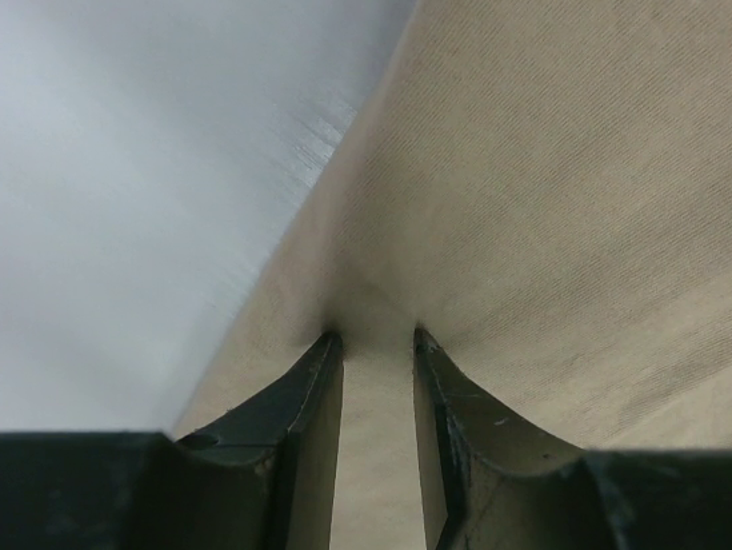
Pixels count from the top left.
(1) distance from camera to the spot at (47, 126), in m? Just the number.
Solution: 0.132
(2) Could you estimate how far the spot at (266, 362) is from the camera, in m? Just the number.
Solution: 0.163
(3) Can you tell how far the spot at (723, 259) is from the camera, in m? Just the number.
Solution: 0.118
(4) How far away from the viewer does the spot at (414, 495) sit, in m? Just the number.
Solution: 0.188
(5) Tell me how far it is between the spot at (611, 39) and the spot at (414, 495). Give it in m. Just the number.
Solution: 0.157
